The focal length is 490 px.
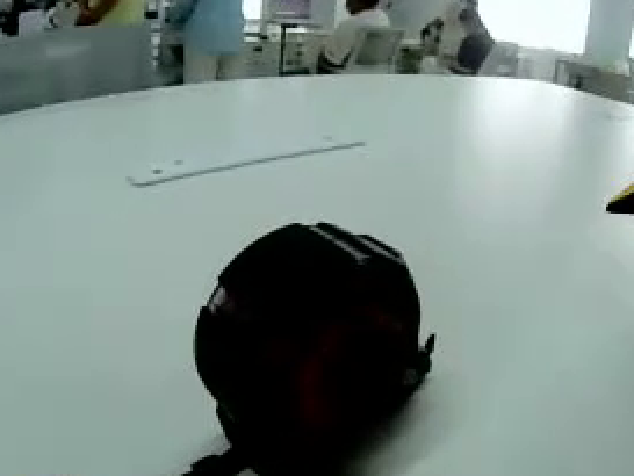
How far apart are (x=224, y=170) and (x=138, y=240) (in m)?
0.16

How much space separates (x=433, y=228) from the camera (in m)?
0.39

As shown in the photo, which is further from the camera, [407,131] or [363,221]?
[407,131]

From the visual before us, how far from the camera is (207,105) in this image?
31.47 inches

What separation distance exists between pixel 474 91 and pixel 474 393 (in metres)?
0.98

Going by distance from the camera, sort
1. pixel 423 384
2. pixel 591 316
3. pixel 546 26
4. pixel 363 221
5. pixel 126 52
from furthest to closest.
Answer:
pixel 546 26 > pixel 126 52 > pixel 363 221 > pixel 591 316 > pixel 423 384

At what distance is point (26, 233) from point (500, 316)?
37.6 cm

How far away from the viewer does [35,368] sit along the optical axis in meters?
0.23

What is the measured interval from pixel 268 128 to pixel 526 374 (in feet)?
1.69

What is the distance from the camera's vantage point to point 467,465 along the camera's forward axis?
0.18 metres

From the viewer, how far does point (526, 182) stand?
499 mm

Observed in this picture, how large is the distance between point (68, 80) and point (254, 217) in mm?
892

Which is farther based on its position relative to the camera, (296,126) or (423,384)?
(296,126)

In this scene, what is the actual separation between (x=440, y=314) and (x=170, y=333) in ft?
0.51

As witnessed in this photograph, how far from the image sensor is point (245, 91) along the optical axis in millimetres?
932

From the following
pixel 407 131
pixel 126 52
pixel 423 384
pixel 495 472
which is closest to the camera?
pixel 495 472

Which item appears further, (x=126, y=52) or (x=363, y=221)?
(x=126, y=52)

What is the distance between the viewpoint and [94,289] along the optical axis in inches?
11.77

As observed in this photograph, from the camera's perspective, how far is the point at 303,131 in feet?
2.13

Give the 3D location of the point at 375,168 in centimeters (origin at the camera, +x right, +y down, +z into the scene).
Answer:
(6.1, -7.4, 51.8)

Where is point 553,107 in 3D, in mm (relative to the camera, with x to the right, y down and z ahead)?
(523, -298, 984)

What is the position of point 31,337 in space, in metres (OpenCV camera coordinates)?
(-0.171, 0.057, 0.251)

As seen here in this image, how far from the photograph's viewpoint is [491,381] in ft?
0.74
